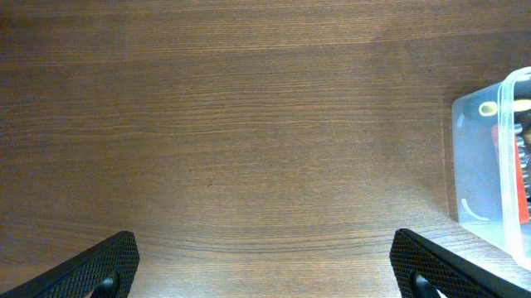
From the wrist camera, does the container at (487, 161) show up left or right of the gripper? right
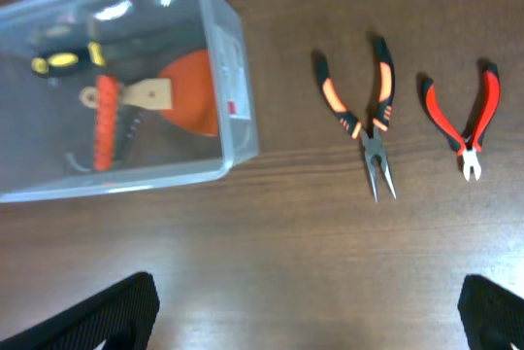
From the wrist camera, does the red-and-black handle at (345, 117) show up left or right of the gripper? right
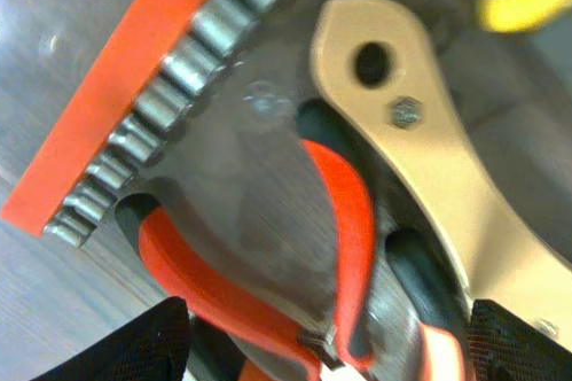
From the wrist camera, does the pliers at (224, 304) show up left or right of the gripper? left
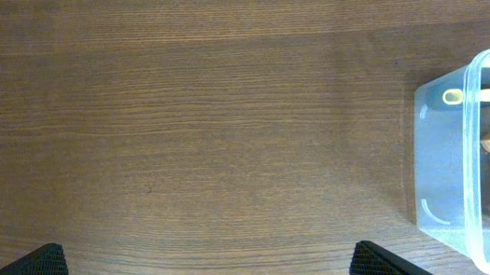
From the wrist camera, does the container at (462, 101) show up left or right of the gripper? right
